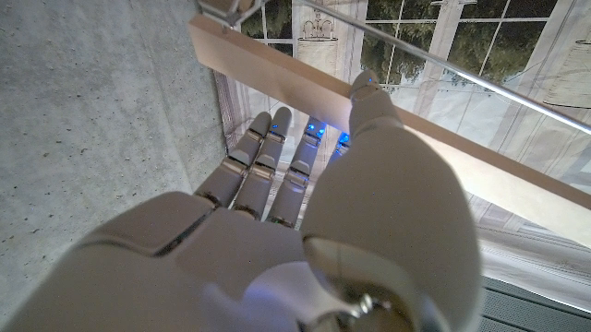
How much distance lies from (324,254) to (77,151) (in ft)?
2.052

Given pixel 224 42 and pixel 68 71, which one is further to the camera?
pixel 68 71

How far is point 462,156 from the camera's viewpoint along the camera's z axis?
130 mm

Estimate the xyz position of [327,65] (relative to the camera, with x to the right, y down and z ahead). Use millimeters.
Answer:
(78, -277, 569)

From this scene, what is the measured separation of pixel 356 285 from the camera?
4.4cm

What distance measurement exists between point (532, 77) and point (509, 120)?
3.44 inches

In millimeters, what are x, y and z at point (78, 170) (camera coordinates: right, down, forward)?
(-481, -6, 446)

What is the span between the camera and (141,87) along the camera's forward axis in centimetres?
54.0

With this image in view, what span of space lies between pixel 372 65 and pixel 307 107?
0.480 m

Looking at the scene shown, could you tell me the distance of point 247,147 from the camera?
0.133 meters

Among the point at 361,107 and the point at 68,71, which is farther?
the point at 68,71

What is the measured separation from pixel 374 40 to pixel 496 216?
22.88 inches

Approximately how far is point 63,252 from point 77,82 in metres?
0.338

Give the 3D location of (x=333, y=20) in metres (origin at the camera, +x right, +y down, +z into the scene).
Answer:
(0.087, -0.354, 0.515)

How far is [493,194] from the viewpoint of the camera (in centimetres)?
14.1

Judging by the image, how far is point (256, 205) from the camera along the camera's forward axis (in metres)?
0.111

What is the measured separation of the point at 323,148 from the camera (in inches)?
27.53

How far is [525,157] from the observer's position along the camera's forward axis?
1.652 ft

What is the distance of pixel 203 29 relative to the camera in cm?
13.2

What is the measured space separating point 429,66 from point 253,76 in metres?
0.519

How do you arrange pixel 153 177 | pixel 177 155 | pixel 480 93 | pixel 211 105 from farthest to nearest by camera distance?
pixel 211 105, pixel 177 155, pixel 153 177, pixel 480 93

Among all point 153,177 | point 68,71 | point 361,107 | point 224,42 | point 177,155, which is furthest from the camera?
point 177,155

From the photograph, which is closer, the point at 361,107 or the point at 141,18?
the point at 361,107
